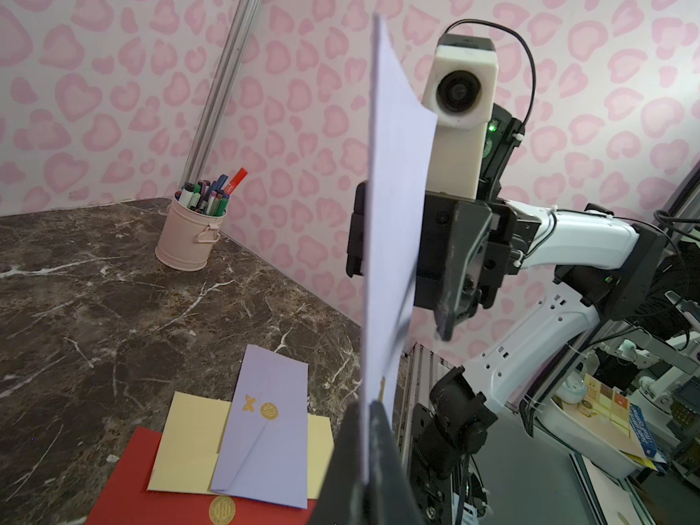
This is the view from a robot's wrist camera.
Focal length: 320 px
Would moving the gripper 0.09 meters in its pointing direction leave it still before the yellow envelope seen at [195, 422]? yes
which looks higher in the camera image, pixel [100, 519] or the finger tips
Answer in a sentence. In the camera image, the finger tips appear higher than pixel [100, 519].
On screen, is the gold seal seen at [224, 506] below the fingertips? Yes.
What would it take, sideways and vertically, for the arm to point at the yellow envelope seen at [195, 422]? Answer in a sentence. To line the gripper up with the yellow envelope seen at [195, 422], it should move 0.204 meters left and 0.272 meters down.
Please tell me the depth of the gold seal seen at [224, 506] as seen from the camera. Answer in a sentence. The gold seal seen at [224, 506] sits 0.331 meters from the camera.
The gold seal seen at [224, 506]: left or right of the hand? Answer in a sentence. The lateral correction needed for the gold seal seen at [224, 506] is to the left.
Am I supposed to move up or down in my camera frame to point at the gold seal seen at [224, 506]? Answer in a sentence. Going by the hand-eye camera, the hand must shift toward the gold seal seen at [224, 506] down.
